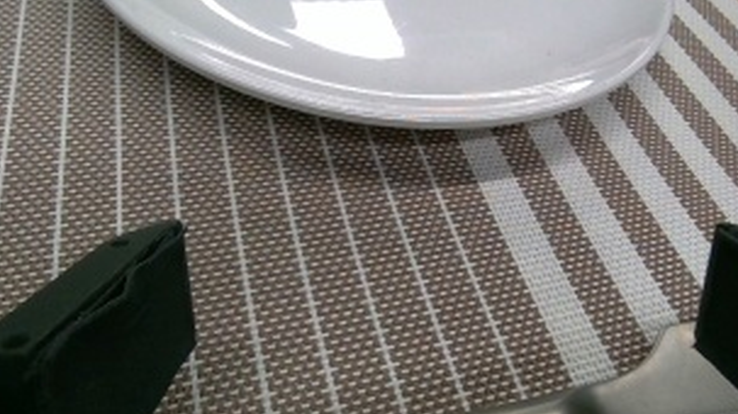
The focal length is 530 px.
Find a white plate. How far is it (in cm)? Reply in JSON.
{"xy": [456, 23], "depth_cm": 18.0}
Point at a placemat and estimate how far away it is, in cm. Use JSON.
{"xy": [442, 271], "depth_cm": 12.6}
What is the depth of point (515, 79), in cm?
15.8
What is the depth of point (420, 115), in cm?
12.8
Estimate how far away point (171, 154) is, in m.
0.134
